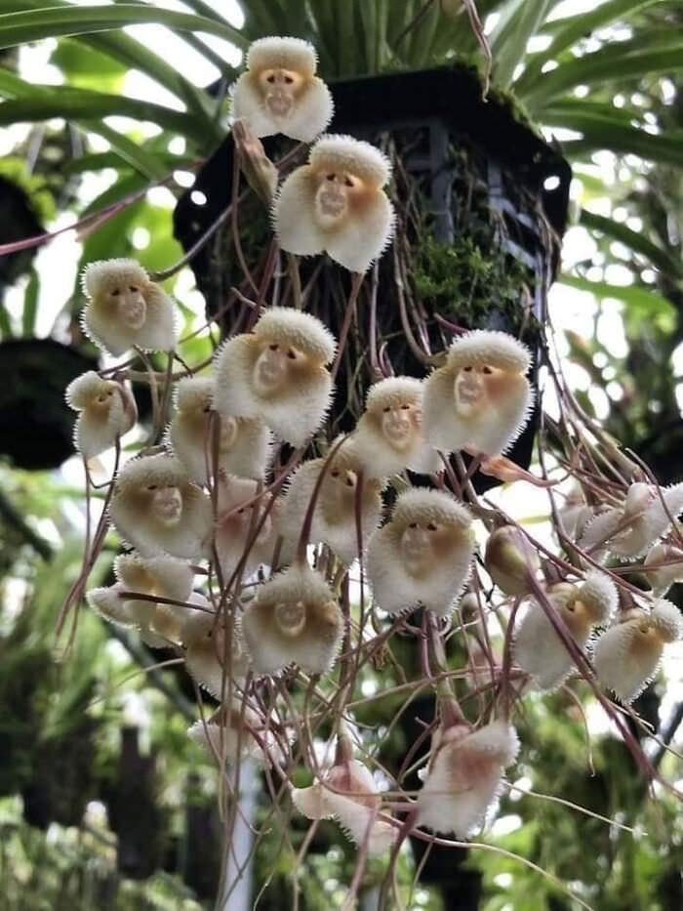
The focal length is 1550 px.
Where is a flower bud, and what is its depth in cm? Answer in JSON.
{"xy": [510, 559], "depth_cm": 60.8}
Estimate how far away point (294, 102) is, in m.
0.629
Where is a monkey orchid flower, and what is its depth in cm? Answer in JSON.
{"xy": [277, 374], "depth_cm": 59.0}
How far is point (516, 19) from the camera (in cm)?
79.9
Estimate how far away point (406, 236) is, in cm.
73.6
